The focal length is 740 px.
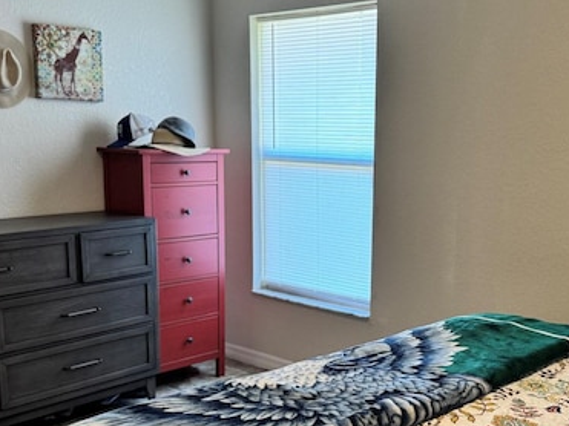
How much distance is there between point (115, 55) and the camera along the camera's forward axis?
12.2ft

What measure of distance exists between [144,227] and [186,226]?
1.08 feet

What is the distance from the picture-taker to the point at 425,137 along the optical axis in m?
3.12

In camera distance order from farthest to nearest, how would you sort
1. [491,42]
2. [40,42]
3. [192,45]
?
[192,45], [40,42], [491,42]

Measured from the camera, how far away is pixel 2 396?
2.88 m

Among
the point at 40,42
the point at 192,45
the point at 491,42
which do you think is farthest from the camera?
the point at 192,45

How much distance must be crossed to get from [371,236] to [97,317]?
1261 mm

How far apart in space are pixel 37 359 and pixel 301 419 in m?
1.79

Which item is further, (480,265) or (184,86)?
(184,86)

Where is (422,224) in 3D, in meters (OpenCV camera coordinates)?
(0.60, 0.05, 3.16)

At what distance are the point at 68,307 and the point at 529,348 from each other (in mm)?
1888

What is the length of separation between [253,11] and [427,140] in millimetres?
1267

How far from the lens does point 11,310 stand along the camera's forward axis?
2893 mm

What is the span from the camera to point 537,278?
109 inches

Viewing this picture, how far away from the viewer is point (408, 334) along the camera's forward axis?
7.18ft

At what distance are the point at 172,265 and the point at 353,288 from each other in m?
0.88

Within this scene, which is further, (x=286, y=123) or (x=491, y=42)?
(x=286, y=123)

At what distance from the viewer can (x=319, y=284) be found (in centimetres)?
374

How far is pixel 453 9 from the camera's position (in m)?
2.98

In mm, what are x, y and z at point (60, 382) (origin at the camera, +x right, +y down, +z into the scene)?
(-913, 696, 3064)

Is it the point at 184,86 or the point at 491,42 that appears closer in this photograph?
the point at 491,42

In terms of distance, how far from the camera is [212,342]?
379 cm

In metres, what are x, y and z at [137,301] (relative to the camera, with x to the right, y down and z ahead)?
(-0.65, 0.39, 3.31)
